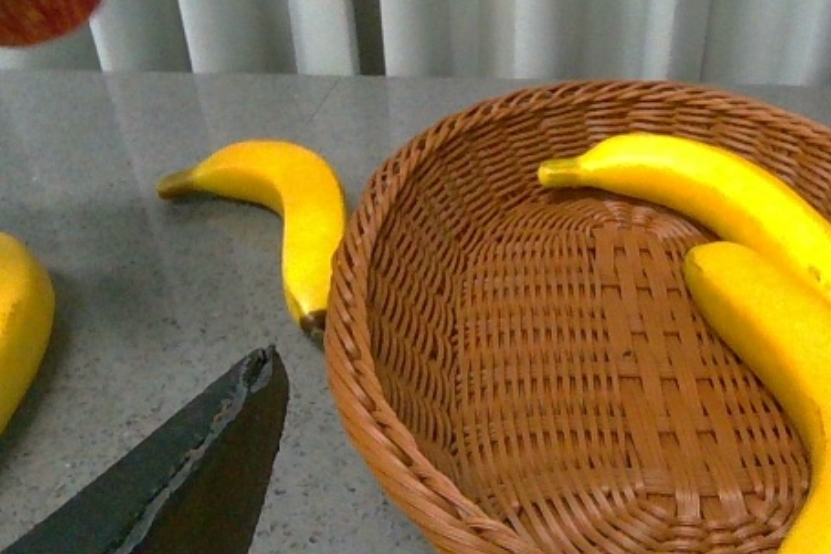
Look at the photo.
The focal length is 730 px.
Q: To stack the yellow banana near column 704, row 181 on top of the red apple, which way across the picture must the yellow banana be moved, right or left?
A: left
Q: Which way should the red apple be pushed to move it toward the middle of the photo, left or right?
A: right
Q: If someone viewed this photo upside down, would the yellow banana look higher than the red apple to them?
A: yes
Q: If each half of the frame held a separate inventory, which half's inventory, right or left, would be missing the yellow banana?
A: left
Q: Sliding a ruler held flat across the picture from its bottom edge upward, which of the red apple or the yellow banana does the ruler reach first?
A: the yellow banana
